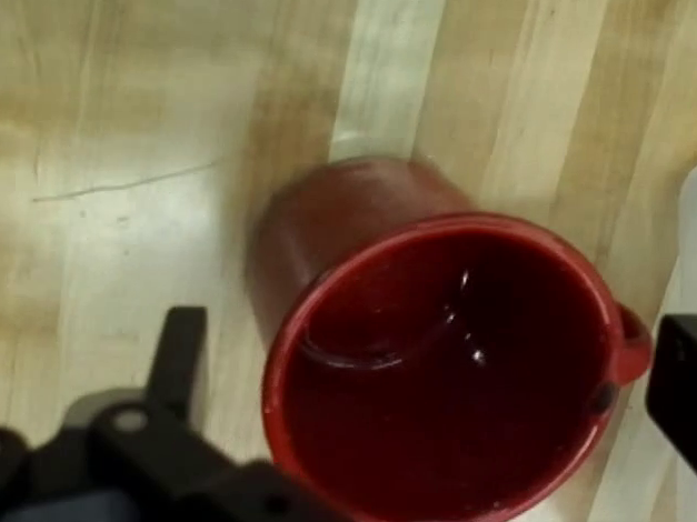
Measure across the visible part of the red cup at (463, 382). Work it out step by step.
Real size ~ 11.3 cm
Edge pixels: (252, 241), (582, 461)
Apparent size = sqrt((582 - 252)**2 + (461 - 241)**2) = 397 px
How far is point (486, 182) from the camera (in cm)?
26.9
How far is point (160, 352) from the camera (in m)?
0.14
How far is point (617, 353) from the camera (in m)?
0.21
